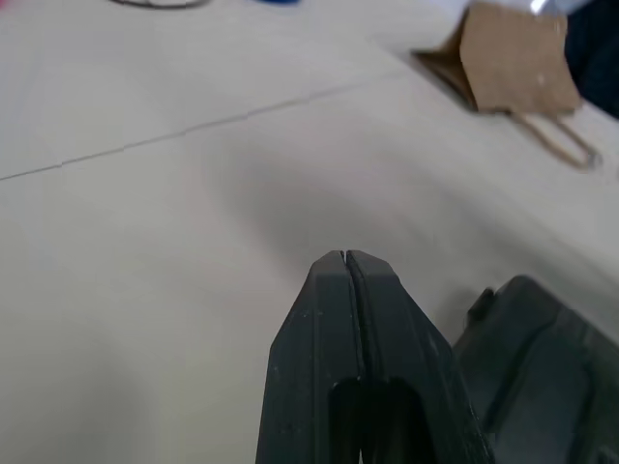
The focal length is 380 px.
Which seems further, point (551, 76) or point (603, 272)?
point (551, 76)

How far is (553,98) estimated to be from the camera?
475 mm

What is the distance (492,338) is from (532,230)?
144 mm

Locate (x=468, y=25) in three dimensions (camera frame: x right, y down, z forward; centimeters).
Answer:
(17.7, -23.3, 42.3)

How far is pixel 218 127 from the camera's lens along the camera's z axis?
279mm

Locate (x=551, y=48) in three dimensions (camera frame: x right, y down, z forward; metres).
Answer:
(0.295, -0.227, 0.463)

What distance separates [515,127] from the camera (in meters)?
0.435

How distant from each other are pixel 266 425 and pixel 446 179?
29.5 centimetres

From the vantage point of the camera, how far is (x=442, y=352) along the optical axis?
0.062 m

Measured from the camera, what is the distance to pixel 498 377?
175 mm

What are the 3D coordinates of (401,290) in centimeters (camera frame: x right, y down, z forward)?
(1.7, 1.0, 7.3)

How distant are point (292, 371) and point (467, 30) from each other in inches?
18.73

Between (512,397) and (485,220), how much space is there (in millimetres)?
150

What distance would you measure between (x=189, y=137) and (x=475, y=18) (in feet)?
1.175

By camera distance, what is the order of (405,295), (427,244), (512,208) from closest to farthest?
(405,295), (427,244), (512,208)

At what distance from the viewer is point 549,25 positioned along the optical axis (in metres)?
0.461

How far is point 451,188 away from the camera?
0.307 meters

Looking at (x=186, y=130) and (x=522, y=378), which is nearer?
(x=522, y=378)

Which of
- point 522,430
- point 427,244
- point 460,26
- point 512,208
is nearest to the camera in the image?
point 522,430

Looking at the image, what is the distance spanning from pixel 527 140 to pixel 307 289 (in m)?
0.432

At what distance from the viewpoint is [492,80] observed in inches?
17.29

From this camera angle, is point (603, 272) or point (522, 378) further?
point (603, 272)

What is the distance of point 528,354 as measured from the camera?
187mm
